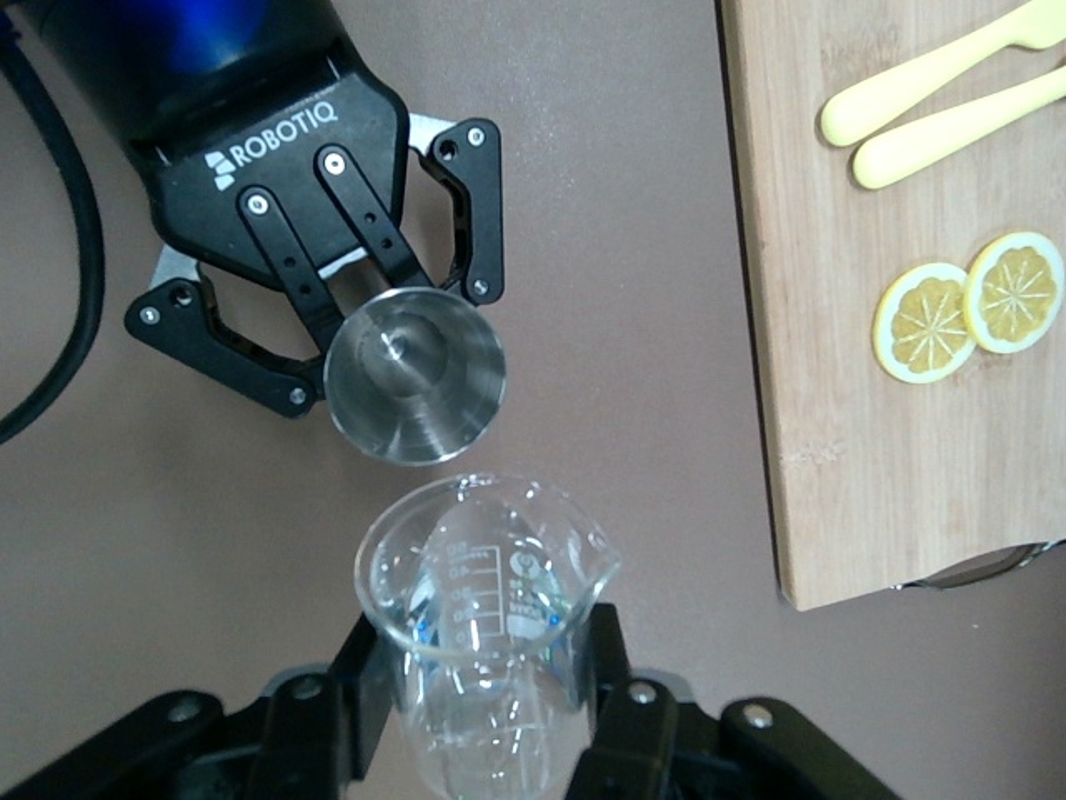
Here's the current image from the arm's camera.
**Question:** how far is the shiny metal cone-shaped cup from the camera along each axis (x right, y down, z forward)? give three numbers in m.
**Answer:** (-0.027, -0.007, 0.148)

